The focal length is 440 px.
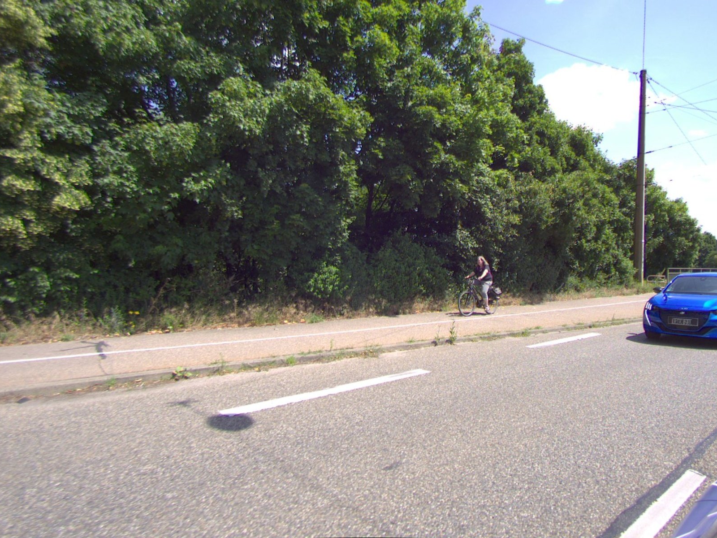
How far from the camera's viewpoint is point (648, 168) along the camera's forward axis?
28091 millimetres

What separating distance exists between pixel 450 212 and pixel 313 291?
619cm

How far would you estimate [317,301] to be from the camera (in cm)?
1154

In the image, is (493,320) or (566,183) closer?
(493,320)

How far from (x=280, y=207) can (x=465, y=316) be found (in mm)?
5751

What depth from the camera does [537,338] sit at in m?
9.31

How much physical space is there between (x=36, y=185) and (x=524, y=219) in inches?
574

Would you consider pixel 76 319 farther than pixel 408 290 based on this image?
No

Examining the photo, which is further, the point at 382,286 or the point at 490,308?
the point at 490,308

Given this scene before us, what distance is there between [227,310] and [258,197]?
265 cm

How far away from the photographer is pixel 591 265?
68.3 ft

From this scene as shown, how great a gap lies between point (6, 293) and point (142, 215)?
2.75m

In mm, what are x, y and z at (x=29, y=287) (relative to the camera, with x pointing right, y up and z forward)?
(-6146, -328, 8479)

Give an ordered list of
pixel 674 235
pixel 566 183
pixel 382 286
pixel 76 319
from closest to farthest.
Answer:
pixel 76 319 < pixel 382 286 < pixel 566 183 < pixel 674 235

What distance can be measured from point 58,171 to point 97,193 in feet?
4.00

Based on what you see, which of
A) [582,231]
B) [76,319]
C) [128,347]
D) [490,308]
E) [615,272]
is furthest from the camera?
[615,272]

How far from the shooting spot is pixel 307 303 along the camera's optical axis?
1149cm

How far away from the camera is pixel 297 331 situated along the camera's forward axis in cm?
946

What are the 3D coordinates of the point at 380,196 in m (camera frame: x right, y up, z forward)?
(0.90, 2.80, 17.84)

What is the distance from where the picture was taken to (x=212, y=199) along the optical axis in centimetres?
954

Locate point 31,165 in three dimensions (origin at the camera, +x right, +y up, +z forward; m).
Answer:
(-5.81, 1.77, 8.03)

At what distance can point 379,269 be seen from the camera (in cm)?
1246

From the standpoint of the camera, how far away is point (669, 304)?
9.08 metres
